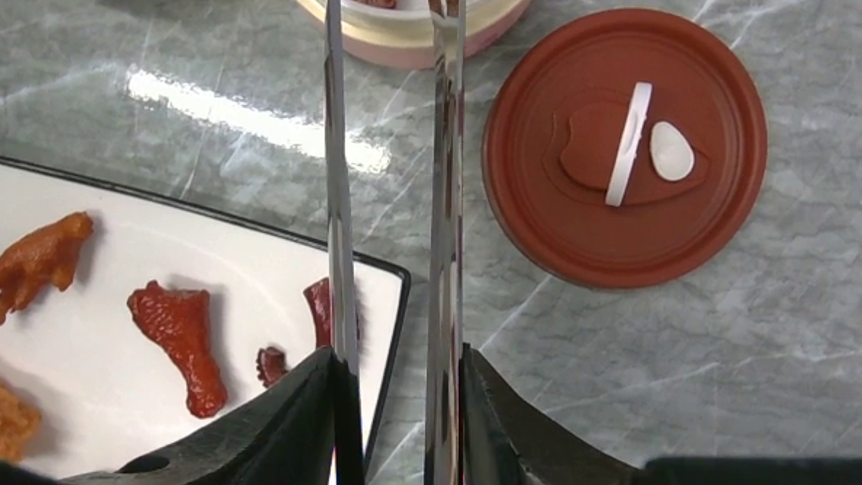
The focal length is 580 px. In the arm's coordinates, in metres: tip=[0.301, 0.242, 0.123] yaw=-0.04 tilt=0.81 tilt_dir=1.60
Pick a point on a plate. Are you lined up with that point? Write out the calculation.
Plate: at (74, 354)
Spot straight below the gripper: (425, 312)
Gap right in the image ≈ -0.160 m
Gap up in the image ≈ -0.020 m
Image right, in the arm's axes = (cos(yaw), sin(yaw)) = (cos(-0.04), sin(-0.04)) = (0.999, -0.040)
Image up, in the arm's axes = (-sin(yaw), cos(yaw)) = (0.040, 0.999)
Move = gap right * image right + gap up * image up = -0.160 * (0.999, -0.040) + (-0.020) * (0.040, 0.999) = (-0.161, -0.014) m
Target = tip + move = (0.301, 0.242) + (-0.161, -0.014) = (0.140, 0.228) m
Distance to move = sqrt((-0.161)^2 + (-0.014)^2) = 0.162 m
Lined up (within 0.02 m)? 0.162 >= 0.02, so no
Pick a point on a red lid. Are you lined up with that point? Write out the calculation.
Red lid: at (556, 118)
Spot straight below the gripper: (425, 312)
Gap right in the image ≈ 0.056 m
Gap up in the image ≈ 0.082 m
Image right, in the arm's axes = (cos(yaw), sin(yaw)) = (cos(-0.04), sin(-0.04)) = (0.999, -0.040)
Image up, in the arm's axes = (-sin(yaw), cos(yaw)) = (0.040, 0.999)
Move = gap right * image right + gap up * image up = 0.056 * (0.999, -0.040) + 0.082 * (0.040, 0.999) = (0.059, 0.080) m
Target = tip + move = (0.301, 0.242) + (0.059, 0.080) = (0.360, 0.322) m
Distance to move = sqrt(0.059^2 + 0.080^2) = 0.099 m
Lined up (within 0.02 m)? 0.099 >= 0.02, so no
